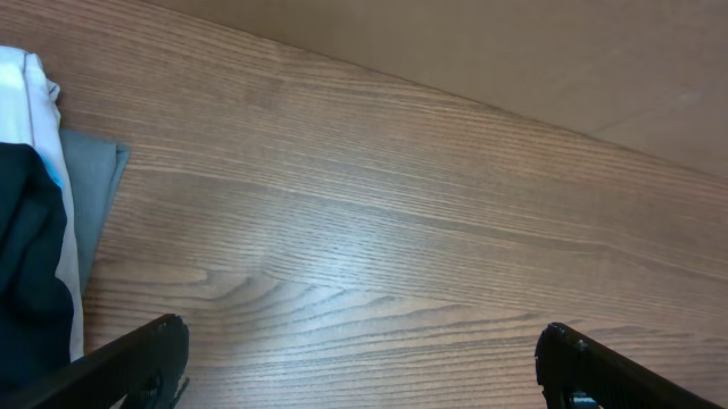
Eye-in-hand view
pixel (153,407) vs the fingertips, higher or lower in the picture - Lower.
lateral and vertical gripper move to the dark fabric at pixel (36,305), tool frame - Left: 20.0 centimetres, then down: 8.0 centimetres.
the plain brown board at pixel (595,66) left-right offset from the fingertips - Right: 23.5 centimetres.
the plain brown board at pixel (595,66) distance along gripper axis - 33.0 centimetres.
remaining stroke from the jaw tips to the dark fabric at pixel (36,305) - 10.2 centimetres.
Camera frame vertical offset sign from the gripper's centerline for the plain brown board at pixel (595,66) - Up.
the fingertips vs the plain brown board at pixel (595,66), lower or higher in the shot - Lower.
